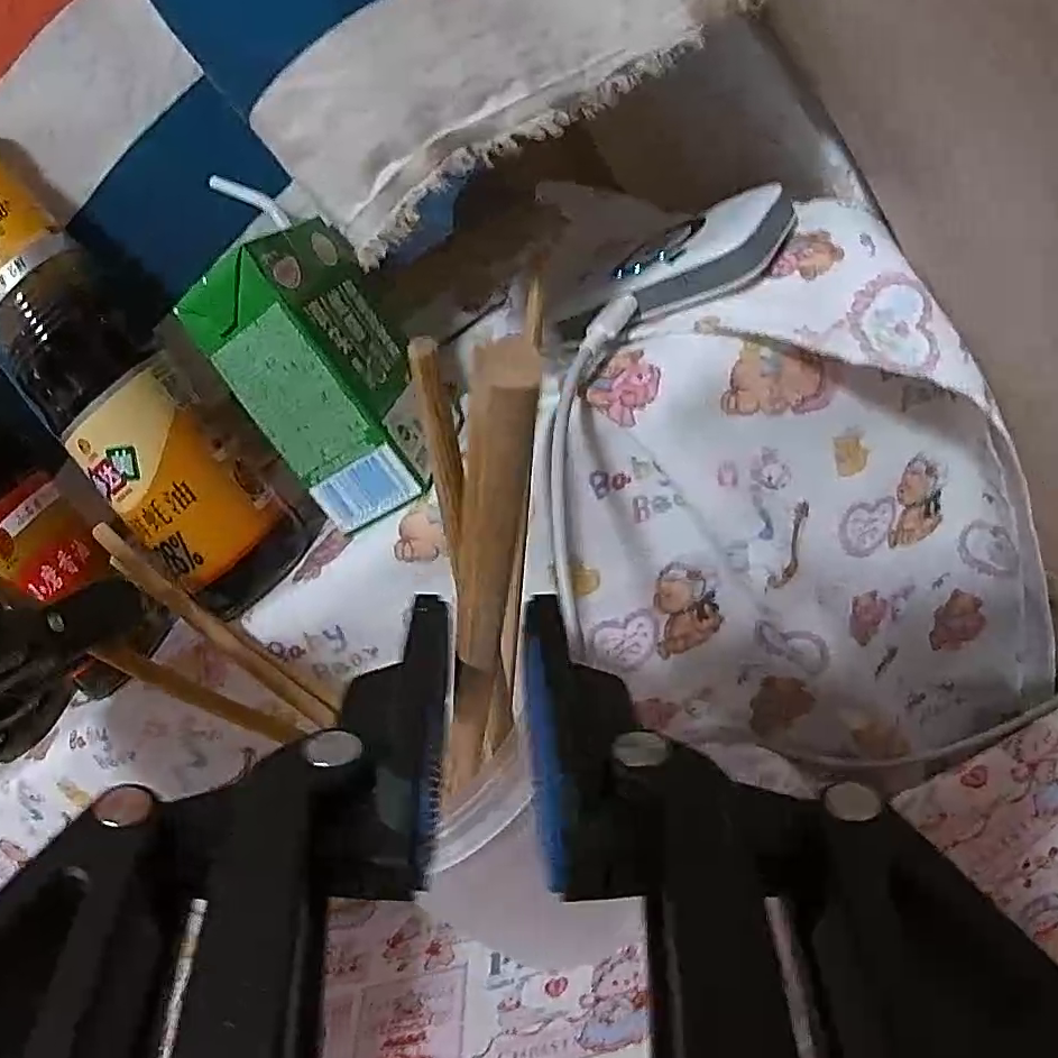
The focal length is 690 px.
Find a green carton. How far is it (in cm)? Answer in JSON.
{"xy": [283, 322], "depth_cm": 21.9}
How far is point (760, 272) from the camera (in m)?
0.21
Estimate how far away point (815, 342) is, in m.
0.20
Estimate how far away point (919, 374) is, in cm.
18.1
